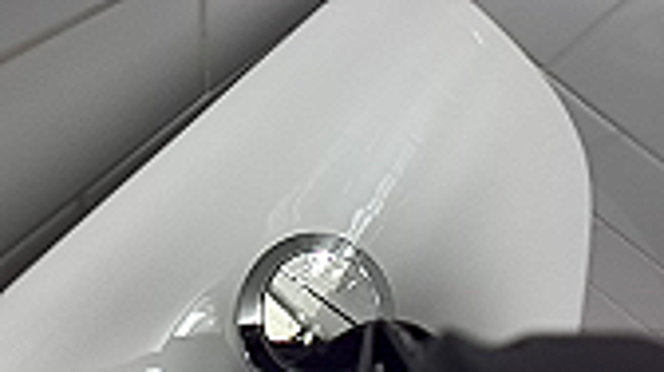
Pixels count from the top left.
[request] What's farther from the viewpoint: point <610, 195> or point <658, 124>?
(a) point <658, 124> (b) point <610, 195>
[reply] (b)
[request] Is point <658, 207> more distant from the camera than 42 centimeters?
(a) No (b) Yes
[reply] (a)
[request] Along the viewing direction, how far away is point <658, 235>?
(a) 30.2 centimeters (b) 19.9 centimeters (c) 13.1 centimeters (d) 45.8 centimeters
[reply] (a)
[request] Give the 3D distance separating point <610, 195> and point <658, 235>.
(a) 5.2 centimeters (b) 10.3 centimeters
[reply] (a)
[request] Length of the straight line joining point <658, 124> and point <658, 207>?
(a) 15.0 centimeters (b) 61.5 centimeters (c) 7.4 centimeters (d) 30.3 centimeters
[reply] (c)
